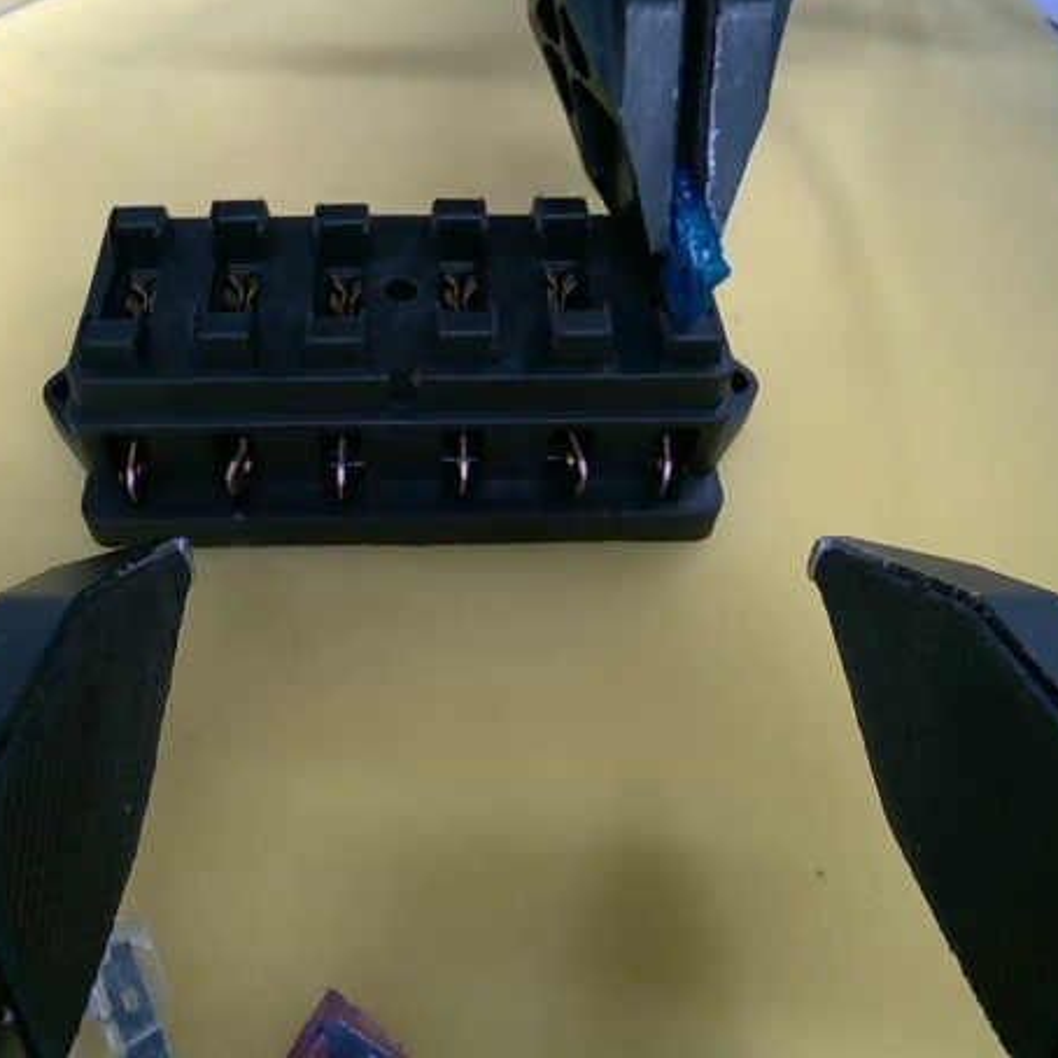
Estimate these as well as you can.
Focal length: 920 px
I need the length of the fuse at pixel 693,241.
I'd put the fuse at pixel 693,241 at 1.8 cm.

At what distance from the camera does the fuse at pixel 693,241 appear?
The depth is 12.1 cm.

